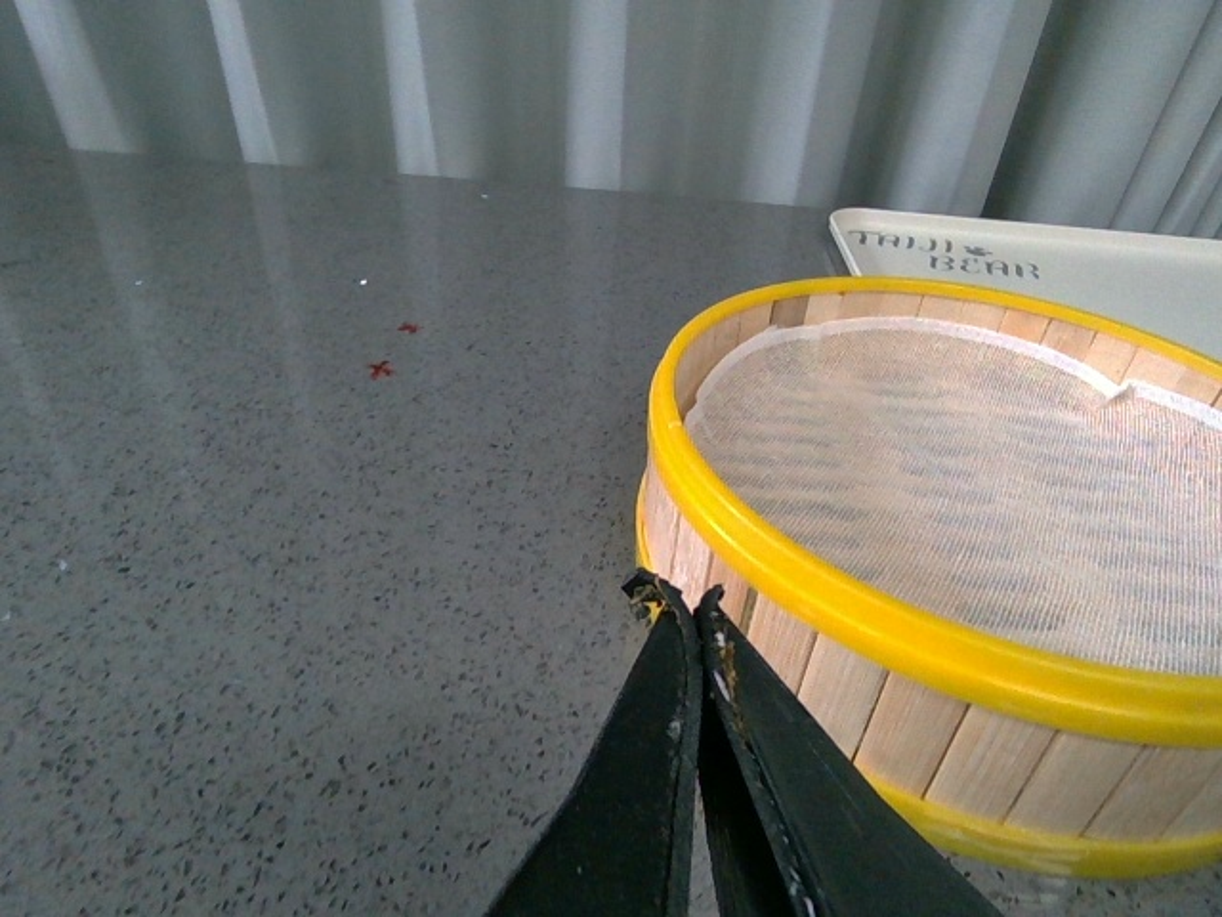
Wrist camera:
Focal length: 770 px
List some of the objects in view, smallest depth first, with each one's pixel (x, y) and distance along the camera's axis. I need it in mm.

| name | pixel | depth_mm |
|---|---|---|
| round wooden yellow-rimmed container | [997, 749] | 165 |
| white plastic tray | [1058, 258] | 595 |

